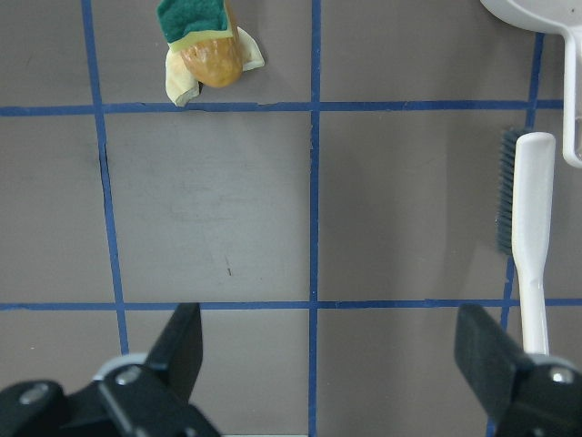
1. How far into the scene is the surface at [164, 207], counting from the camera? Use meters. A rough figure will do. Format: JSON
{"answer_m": 0.48}
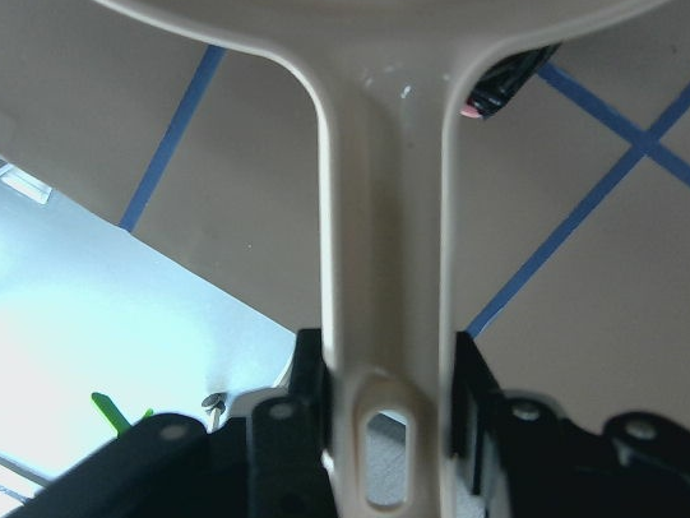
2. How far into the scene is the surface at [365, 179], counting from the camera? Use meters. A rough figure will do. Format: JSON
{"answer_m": 0.13}
